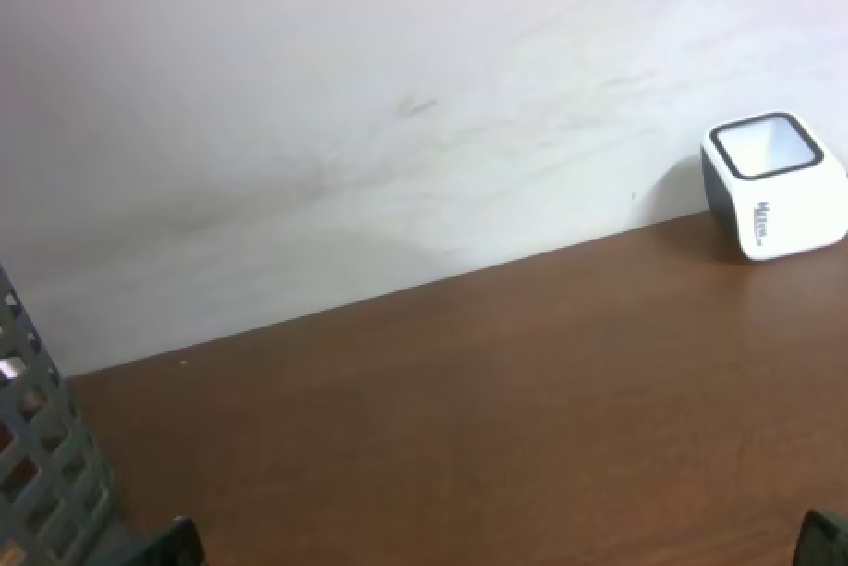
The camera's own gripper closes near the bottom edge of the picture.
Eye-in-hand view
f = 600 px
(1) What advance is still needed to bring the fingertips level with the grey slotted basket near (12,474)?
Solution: About 7.2 inches.
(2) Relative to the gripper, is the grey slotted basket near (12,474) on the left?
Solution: Yes.
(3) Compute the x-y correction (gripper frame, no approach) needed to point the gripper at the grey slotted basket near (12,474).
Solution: Left by 10.5 inches, then down by 5.4 inches.
